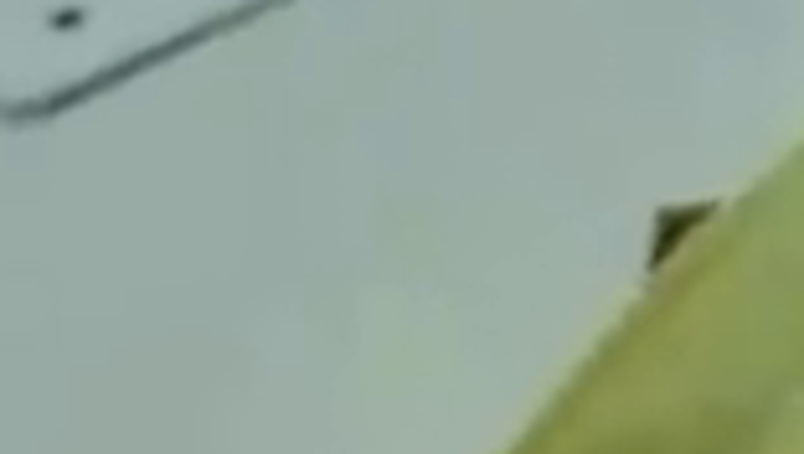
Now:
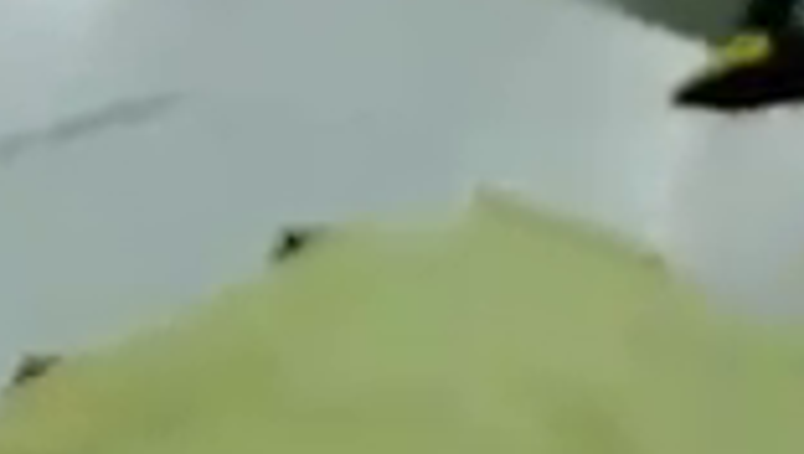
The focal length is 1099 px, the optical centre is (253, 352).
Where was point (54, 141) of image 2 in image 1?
out of view
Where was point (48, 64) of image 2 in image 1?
out of view
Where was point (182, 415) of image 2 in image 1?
out of view
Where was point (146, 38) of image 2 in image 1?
out of view
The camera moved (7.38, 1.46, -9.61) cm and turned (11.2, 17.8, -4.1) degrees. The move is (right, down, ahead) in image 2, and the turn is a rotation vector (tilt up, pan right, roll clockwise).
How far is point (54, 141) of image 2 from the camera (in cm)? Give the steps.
Same point in image 1: out of view, so can't triangulate
Estimated depth ≈ 44.5 cm
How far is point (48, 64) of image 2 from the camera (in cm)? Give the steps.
Same point in image 1: out of view, so can't triangulate
Estimated depth ≈ 50.8 cm
